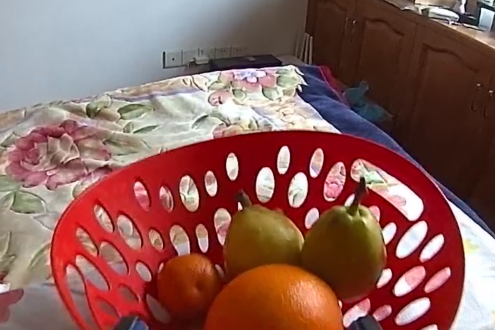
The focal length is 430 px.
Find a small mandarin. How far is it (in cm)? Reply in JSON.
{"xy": [189, 284], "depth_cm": 28.2}
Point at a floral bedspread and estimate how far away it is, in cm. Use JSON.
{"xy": [27, 163], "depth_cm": 92.4}
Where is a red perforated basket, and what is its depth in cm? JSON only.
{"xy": [98, 241], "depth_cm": 26.4}
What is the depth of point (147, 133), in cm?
106.7
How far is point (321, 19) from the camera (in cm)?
200.7
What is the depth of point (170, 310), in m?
0.290
